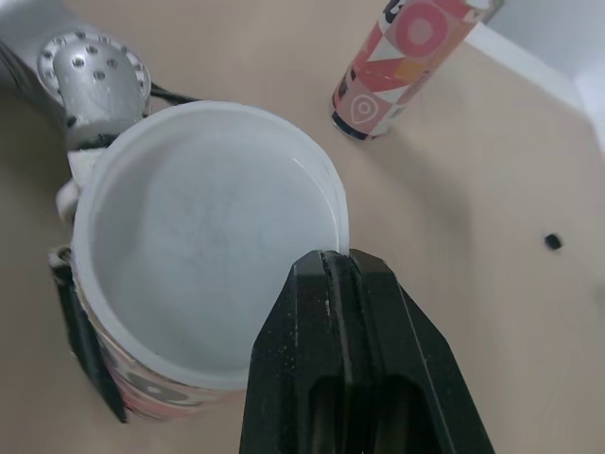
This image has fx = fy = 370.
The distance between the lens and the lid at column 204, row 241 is 10.4 centimetres.
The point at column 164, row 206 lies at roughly 10.2 centimetres from the camera.
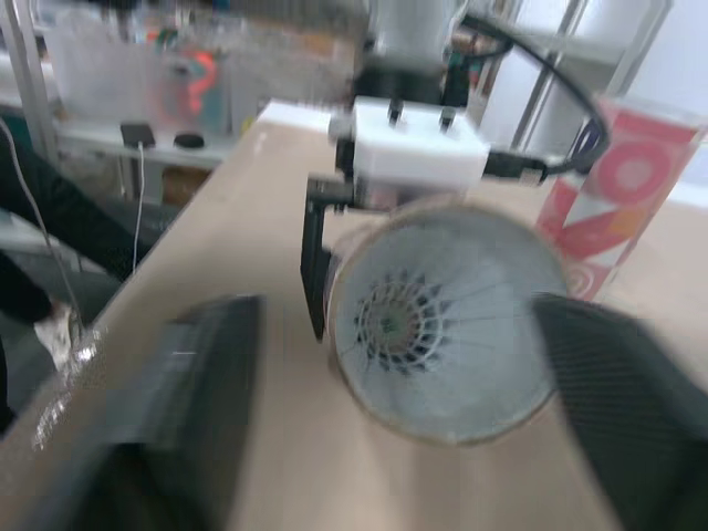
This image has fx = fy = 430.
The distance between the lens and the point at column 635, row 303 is 37.6 centimetres.
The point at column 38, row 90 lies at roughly 98.5 centimetres from the camera.
